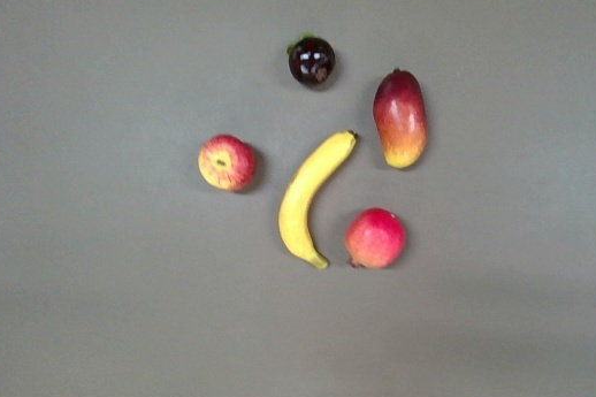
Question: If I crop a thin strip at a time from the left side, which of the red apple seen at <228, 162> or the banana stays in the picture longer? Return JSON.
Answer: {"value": "the banana"}

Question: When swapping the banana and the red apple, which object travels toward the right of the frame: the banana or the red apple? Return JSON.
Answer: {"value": "the red apple"}

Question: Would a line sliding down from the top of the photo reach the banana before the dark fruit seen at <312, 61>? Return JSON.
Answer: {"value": "no"}

